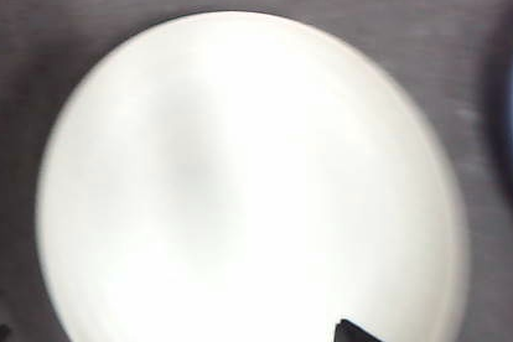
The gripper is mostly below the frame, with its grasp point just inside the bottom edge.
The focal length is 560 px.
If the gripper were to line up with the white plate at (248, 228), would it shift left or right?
right
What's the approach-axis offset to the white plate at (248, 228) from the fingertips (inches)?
6.2 inches
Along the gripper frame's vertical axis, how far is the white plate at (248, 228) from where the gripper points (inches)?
1.6 inches down
